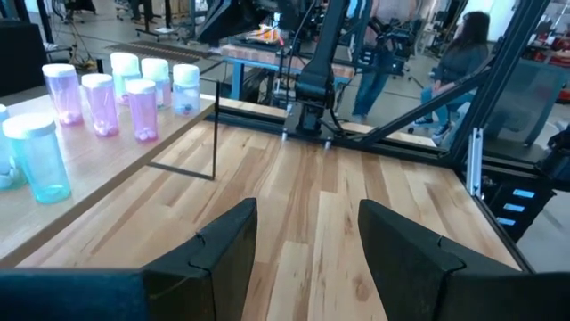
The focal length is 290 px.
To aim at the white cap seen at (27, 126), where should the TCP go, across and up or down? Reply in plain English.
Jog 18.2 centimetres to the left and 1.4 centimetres up.
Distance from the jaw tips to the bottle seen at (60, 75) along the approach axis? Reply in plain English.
Close to 20.3 centimetres.
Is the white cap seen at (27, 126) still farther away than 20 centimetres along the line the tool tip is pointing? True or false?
false
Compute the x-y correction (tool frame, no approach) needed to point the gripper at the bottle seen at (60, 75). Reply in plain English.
24.0 centimetres to the left and 4.0 centimetres up, roughly.
